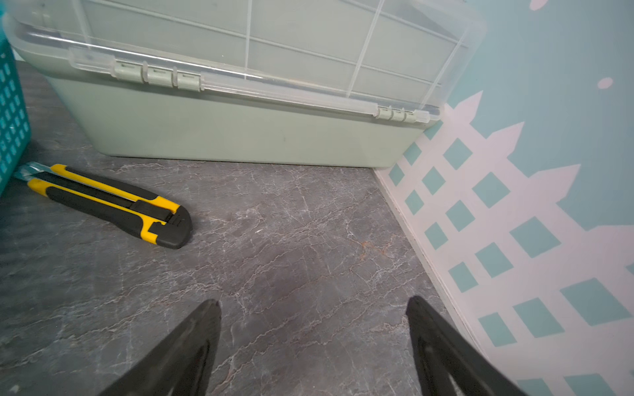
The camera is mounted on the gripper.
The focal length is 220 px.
Input: How far in front of the tool tip does the yellow-black utility knife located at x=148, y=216 sit along the gripper's axis, ignoring sideways offset?
Output: 10.4 cm
Input: What lateral offset do the fingertips have to make up to be aligned with the yellow-black utility knife?
Output: left 14.8 cm
